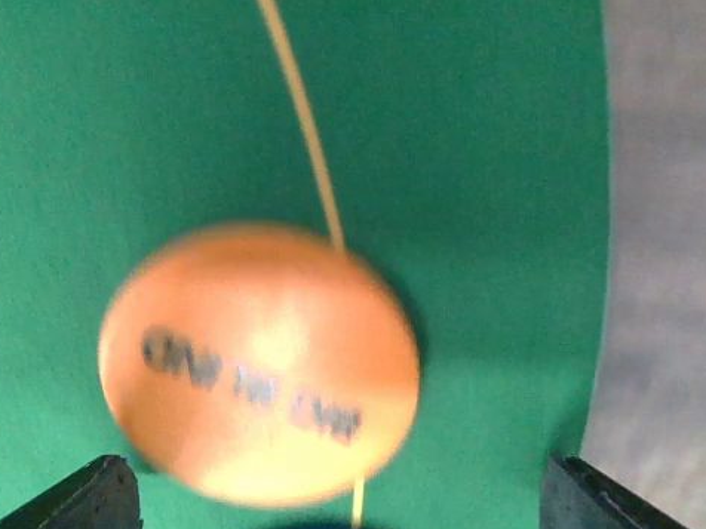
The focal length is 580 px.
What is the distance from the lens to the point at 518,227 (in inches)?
3.17

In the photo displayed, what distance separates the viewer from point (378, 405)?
0.09 meters

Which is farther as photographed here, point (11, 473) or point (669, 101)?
point (11, 473)

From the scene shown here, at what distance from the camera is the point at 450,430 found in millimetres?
95

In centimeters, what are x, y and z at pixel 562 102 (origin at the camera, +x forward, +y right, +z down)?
(7.4, 2.6, -2.0)

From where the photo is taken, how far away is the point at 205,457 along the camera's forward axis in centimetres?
9.0

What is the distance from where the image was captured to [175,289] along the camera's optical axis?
0.08 m

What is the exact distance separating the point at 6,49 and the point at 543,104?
6.7 centimetres

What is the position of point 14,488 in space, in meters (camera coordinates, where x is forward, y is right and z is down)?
(0.101, -0.062, 0.041)

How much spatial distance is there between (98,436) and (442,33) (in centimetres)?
8.3

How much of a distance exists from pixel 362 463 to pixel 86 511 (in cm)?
4.1

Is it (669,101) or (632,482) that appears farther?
(632,482)

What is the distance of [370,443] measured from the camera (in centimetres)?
9.0

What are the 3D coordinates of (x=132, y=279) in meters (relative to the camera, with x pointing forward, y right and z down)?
(0.083, -0.032, 0.002)

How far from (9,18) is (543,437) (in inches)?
3.85

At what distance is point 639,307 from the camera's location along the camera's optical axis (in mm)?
88

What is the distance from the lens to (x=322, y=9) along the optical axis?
6.9 cm

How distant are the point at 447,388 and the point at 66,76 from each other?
0.229 ft

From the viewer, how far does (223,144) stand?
7.6 centimetres

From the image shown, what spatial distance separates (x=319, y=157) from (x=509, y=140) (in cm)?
2.5

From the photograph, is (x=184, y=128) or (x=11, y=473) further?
(x=11, y=473)
